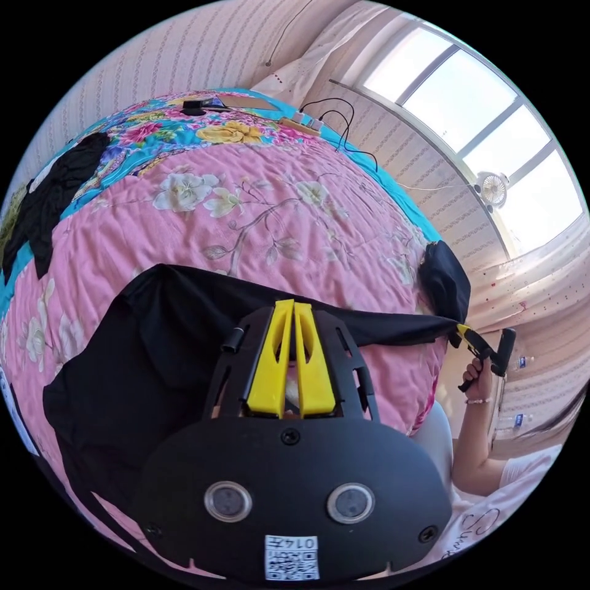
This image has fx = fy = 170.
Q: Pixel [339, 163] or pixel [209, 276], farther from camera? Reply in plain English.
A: Pixel [339, 163] is more distant.
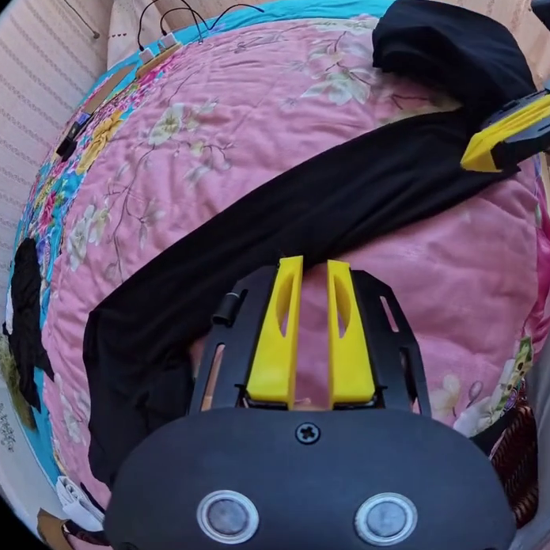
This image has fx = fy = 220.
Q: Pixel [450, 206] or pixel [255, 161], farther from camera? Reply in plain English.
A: Pixel [255, 161] is more distant.
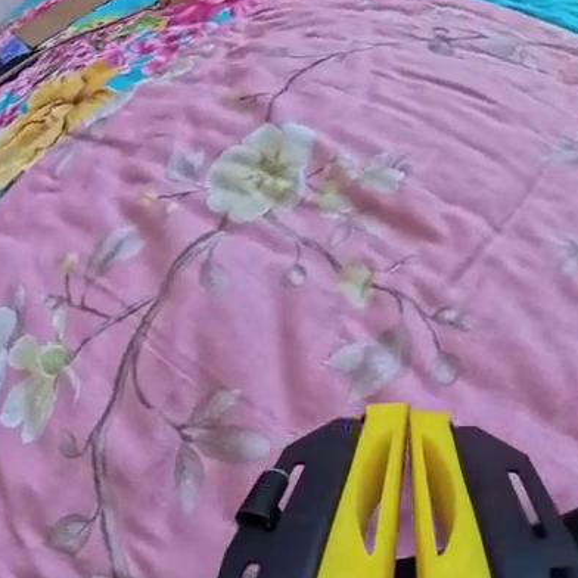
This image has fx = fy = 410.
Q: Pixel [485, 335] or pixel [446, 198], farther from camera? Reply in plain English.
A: Pixel [446, 198] is more distant.
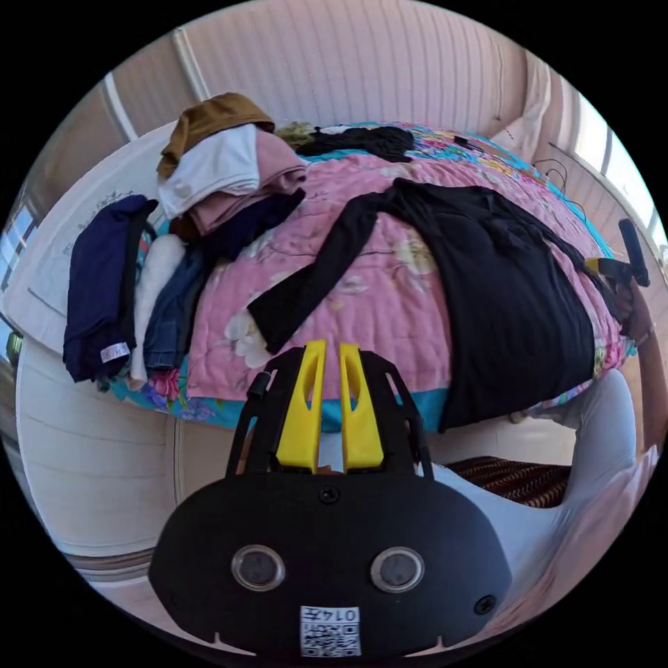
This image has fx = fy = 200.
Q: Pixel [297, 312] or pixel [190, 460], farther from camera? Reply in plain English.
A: Pixel [190, 460] is more distant.
